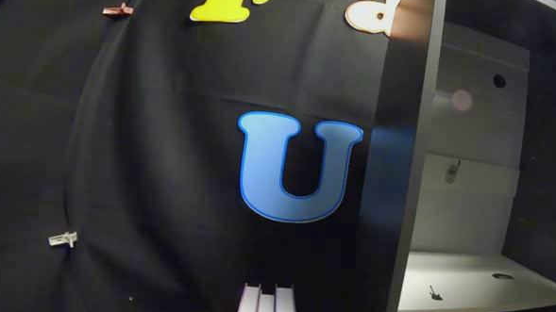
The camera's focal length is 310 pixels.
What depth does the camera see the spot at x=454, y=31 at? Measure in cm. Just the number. 57.4
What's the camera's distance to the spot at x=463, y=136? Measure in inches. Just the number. 22.2
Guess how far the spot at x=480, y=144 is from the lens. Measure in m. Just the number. 0.557
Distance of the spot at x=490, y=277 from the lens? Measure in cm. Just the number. 40.4
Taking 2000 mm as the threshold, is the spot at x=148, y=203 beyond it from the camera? No.
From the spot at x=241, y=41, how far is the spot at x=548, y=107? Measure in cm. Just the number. 80.3
